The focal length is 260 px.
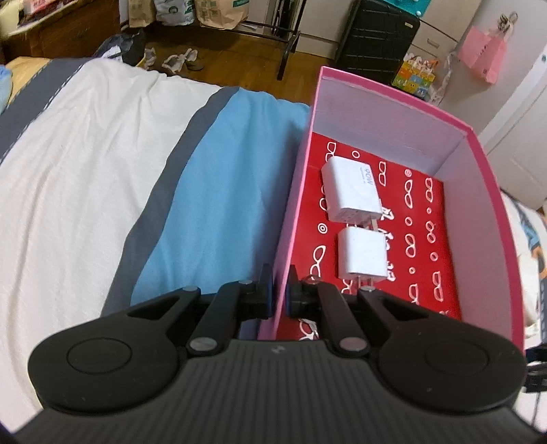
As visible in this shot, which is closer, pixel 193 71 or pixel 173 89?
pixel 173 89

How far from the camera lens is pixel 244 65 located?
115.4 cm

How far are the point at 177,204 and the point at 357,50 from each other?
1.325 meters

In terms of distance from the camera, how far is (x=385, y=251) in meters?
0.214

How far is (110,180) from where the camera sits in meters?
0.237

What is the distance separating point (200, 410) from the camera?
1.52 inches

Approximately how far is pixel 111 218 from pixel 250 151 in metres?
0.173

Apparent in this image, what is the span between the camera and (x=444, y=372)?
0.043 meters

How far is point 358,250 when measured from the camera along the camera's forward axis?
0.680 feet

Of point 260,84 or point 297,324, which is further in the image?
point 260,84

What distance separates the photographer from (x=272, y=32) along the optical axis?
51.12 inches

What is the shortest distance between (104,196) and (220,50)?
1316mm

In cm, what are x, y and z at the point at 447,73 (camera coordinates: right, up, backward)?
(106.8, 87.3, -116.6)

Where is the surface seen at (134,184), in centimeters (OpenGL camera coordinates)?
(-15.3, 3.1, -24.3)

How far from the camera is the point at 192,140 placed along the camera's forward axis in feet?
0.945

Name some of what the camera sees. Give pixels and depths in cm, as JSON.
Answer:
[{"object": "pink box", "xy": [485, 191], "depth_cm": 21.2}]

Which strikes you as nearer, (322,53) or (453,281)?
(453,281)

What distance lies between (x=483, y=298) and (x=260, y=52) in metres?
1.494
